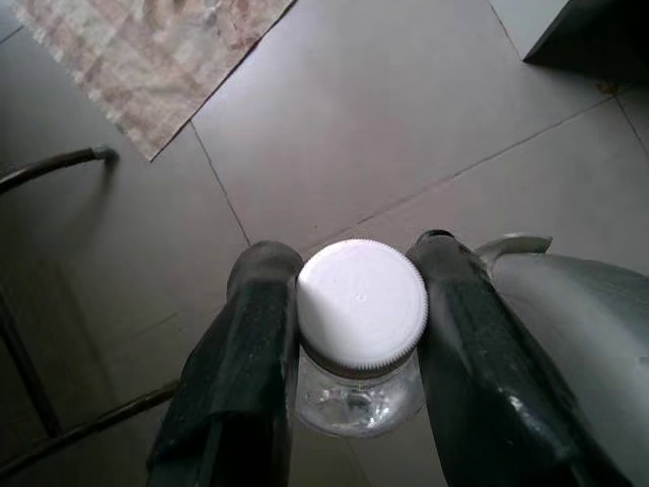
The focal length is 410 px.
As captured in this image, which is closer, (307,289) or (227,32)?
(307,289)

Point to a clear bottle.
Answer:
(356, 397)

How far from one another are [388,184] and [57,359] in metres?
0.750

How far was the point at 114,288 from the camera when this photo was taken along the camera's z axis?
791 millimetres

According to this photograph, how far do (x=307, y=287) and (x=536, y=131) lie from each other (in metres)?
0.621

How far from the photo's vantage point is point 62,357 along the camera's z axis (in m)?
0.828

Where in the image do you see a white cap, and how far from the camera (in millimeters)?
[362, 303], 78 millimeters

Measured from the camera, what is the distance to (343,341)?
0.247 feet

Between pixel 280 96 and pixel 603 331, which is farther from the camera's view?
pixel 280 96

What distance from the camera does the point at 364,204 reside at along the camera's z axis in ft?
2.105

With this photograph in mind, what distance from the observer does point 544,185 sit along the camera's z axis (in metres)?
0.594

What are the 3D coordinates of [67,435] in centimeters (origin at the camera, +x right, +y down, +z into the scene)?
(-41.4, 30.8, 65.1)

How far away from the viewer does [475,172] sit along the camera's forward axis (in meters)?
0.609

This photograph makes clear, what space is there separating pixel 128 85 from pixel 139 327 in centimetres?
44.3

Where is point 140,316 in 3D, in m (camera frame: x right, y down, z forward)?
(-0.358, 0.140, 0.785)

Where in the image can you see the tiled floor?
(406, 121)

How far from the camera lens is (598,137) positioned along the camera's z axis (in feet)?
1.901

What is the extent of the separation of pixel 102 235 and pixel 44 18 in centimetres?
39.2

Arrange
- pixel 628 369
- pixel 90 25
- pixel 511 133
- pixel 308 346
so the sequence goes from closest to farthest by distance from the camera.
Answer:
pixel 308 346 → pixel 628 369 → pixel 511 133 → pixel 90 25

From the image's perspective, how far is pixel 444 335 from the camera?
6.9 centimetres
